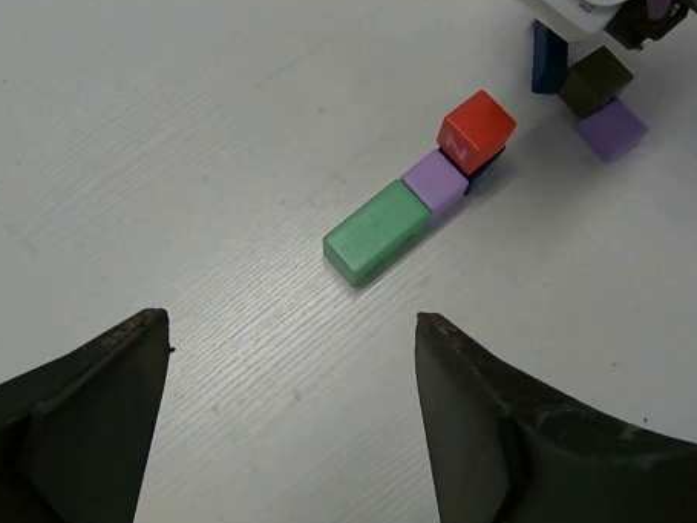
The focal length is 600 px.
Find the depth of the light purple block @ (437, 177). I need it in m.
Answer:
0.362 metres
Find the depth of the red-orange block @ (475, 128). I need it in m.
Answer:
0.338 metres
Find the depth of the green block @ (376, 230). I need it in m.
Answer:
0.351 metres
